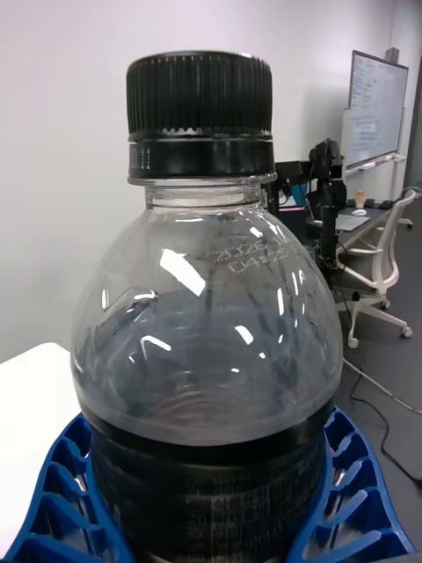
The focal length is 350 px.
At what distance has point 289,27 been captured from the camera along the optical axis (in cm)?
248.4

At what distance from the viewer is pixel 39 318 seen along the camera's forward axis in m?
1.547

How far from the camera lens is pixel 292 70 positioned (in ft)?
8.567

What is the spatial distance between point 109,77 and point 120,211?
60.0 cm

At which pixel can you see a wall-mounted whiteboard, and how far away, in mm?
[376, 109], 3294 mm

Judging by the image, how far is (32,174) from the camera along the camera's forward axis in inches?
54.64

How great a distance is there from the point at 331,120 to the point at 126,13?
2351mm

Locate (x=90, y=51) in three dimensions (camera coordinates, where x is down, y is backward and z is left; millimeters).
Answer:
(-998, -1461, 499)

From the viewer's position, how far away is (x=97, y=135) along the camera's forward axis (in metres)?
1.557

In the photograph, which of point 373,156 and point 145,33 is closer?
point 145,33

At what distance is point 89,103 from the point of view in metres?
1.499

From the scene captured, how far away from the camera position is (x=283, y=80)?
2558mm

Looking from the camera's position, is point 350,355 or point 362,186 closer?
point 350,355

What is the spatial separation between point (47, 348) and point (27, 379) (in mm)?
131

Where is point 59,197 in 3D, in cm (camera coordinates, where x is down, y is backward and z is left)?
(-37.7, -149.4, 64.3)

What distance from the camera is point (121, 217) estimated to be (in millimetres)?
1751

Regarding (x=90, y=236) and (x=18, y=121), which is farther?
(x=90, y=236)

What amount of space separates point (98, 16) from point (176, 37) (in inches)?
17.97
